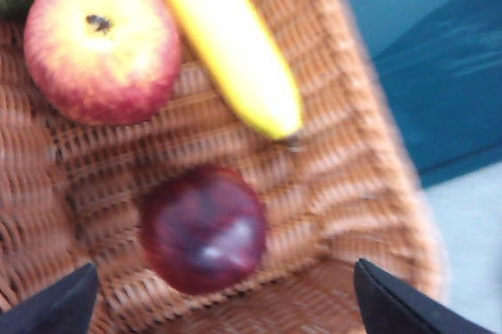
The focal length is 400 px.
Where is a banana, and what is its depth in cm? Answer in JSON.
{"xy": [226, 42], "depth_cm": 20.8}
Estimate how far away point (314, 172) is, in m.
0.233
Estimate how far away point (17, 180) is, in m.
0.188
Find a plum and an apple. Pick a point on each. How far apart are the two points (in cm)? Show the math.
Plum: at (202, 229), depth ≈ 17.0 cm
Apple: at (101, 46), depth ≈ 17.0 cm
Offset in the image plane ≈ 8.8 cm
Depth offset = 17.0 - 17.0 = 0.0 cm
Total distance = √(offset in the image plane² + depth offset²) = √(8.8² + 0.0²) = 8.8 cm
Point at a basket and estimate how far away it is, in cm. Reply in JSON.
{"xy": [355, 175], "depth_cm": 21.2}
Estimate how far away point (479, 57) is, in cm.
28.9
